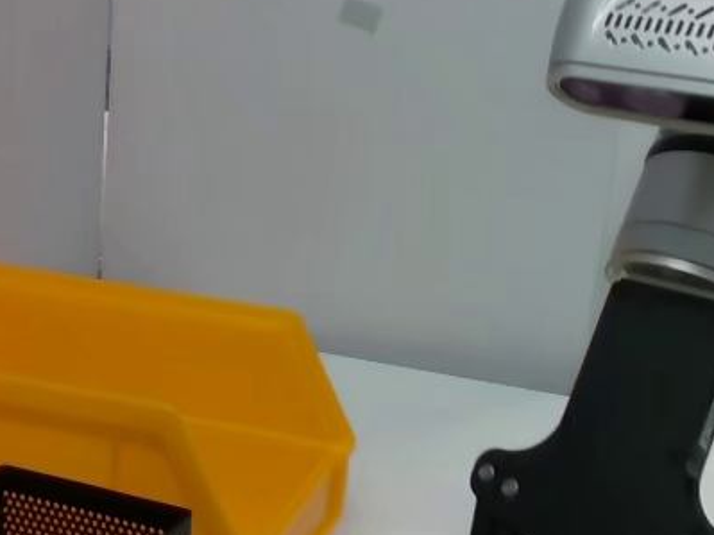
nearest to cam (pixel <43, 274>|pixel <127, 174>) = pixel <43, 274>
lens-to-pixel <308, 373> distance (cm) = 53
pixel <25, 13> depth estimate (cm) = 72
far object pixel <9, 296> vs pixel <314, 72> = pixel <314, 72>
